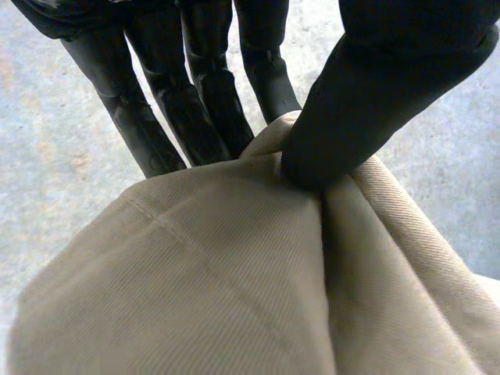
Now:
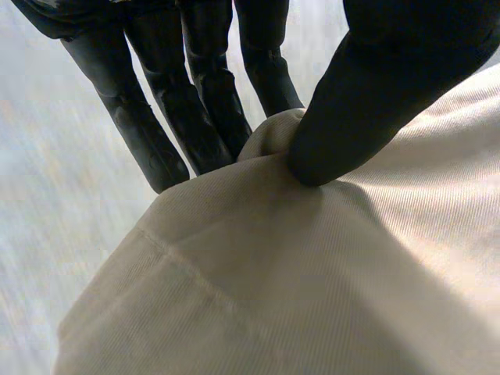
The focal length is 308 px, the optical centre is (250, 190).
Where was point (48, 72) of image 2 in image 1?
[64, 56]
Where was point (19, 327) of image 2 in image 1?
out of view
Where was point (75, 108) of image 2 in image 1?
[84, 97]
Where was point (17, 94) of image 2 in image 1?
[27, 72]
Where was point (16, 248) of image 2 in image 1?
out of view
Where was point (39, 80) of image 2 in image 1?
[53, 63]
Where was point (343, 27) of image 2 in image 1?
hidden
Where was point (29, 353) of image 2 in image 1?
out of view
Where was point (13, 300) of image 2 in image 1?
out of view
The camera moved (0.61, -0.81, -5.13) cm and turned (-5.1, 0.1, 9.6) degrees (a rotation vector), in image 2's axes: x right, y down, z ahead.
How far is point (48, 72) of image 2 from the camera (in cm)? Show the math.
In image 1: (64, 56)
Lens distortion: small
Without the rotation = (64, 56) rotated by (5.1, -0.1, -9.6) degrees = (33, 57)
Shift in x = 33 - 48 = -15 px
Pixels from centre = 33 - 250 = -217 px
Depth = (focal length * move right - pixels from centre * move ahead) / shift = (308 * 0.61 - (-217) * (-5.13)) / (-15) = (187.88 - 1113.21) / (-15) = -925.33 / (-15) = 61.7 cm
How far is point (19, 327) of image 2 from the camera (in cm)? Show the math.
In image 1: out of view, so can't triangulate
Depth ~ 61.6 cm
